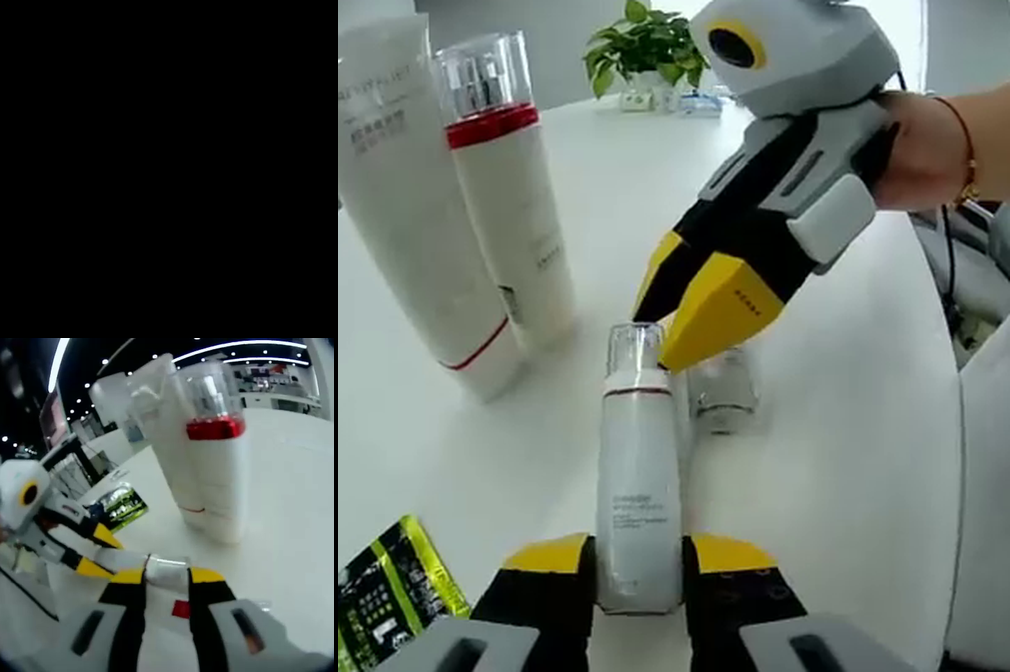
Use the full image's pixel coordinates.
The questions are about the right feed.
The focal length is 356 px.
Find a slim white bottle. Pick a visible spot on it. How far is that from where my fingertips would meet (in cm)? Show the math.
Where the fingertips would meet: at (626, 509), depth ≈ 12.4 cm
Slim white bottle: at (639, 494), depth ≈ 10.5 cm
Forward = object depth - fingertip depth = 10.5 - 12.4 = -1.9 cm
Right of the fingertips ≈ 0.5 cm
Down from the fingertips ≈ -1.3 cm
Total distance = sqrt(forward^2 + right^2 + down^2) = sqrt((-1.9)^2 + 0.5^2 + (-1.3)^2) = 2.4 cm
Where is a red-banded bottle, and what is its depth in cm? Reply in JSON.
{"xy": [507, 200], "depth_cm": 13.2}
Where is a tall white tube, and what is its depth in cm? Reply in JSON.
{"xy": [399, 184], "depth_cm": 8.9}
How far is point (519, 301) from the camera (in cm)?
16.9
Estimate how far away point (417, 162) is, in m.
0.093
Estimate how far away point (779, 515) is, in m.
0.128
